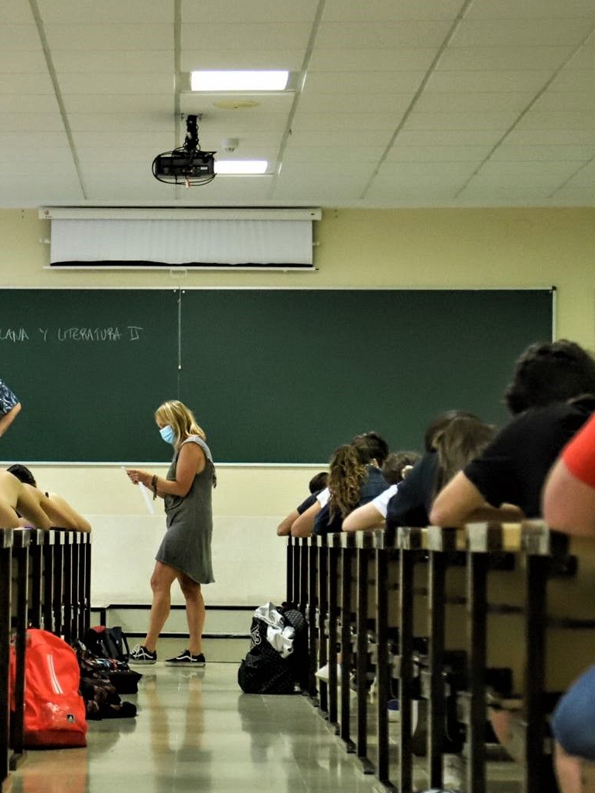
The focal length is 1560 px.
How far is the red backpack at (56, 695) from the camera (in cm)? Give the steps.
Edge pixels: (49, 631), (49, 747)
Actual size ≈ 38.6 cm
Size in the image = 747 - 631 = 116 px
Distance from the camera = focal length × actual size / size in the image = 1560 × 38.6 / 116 = 519.1 cm
